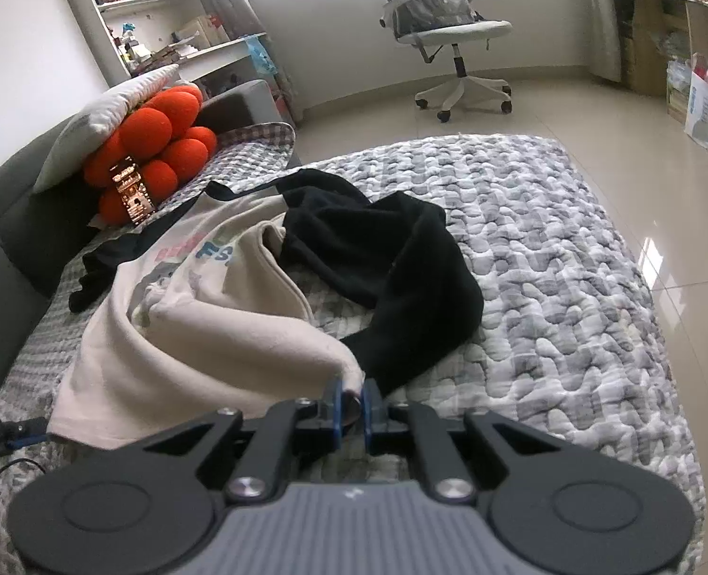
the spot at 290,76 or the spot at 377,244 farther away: spot at 290,76
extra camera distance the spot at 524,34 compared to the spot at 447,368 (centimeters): 142.8
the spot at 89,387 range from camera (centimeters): 20.0
